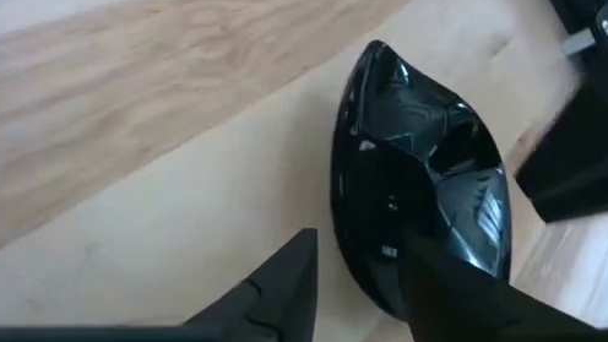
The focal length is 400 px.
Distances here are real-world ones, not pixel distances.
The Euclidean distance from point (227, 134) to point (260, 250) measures 3.9 cm.
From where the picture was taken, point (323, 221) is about 13.9 cm away.
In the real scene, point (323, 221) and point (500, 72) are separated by 15.2 cm, point to point.
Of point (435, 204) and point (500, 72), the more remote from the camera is point (500, 72).
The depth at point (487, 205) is 12.9 cm.
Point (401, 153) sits 12.0 cm from the camera.
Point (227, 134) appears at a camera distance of 13.0 cm.
